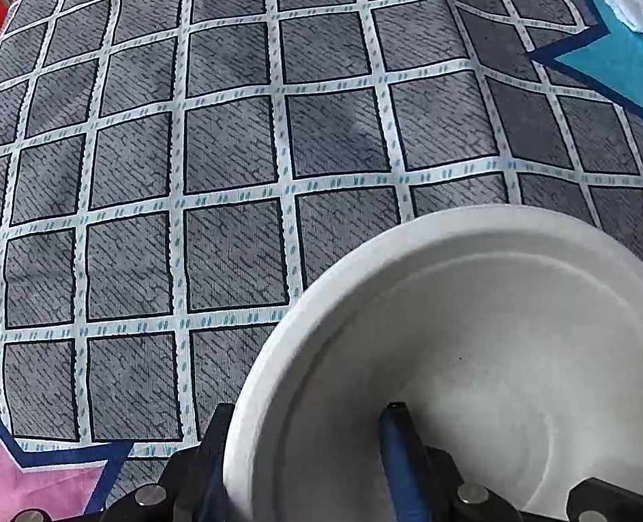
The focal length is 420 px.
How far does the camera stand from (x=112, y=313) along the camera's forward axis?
0.146 metres

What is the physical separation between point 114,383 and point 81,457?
0.035 metres

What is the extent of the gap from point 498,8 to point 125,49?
0.619 feet

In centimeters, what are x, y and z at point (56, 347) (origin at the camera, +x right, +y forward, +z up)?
(-10.7, 14.3, -3.2)

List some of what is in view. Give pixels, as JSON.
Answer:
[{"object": "white plate", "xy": [491, 377]}]

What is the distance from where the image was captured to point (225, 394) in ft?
0.455

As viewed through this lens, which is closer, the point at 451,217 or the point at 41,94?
the point at 451,217

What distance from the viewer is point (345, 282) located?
3.68 inches

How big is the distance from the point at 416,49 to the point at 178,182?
115mm

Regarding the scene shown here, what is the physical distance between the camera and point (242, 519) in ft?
0.282

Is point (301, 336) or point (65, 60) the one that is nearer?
point (301, 336)

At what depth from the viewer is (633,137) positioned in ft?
0.513

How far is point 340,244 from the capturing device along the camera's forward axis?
0.486 ft

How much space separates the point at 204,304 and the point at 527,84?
16.8cm

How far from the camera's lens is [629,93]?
163mm

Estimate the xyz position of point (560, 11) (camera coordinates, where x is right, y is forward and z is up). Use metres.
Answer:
(0.132, 0.176, 0.143)

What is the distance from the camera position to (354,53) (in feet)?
0.544
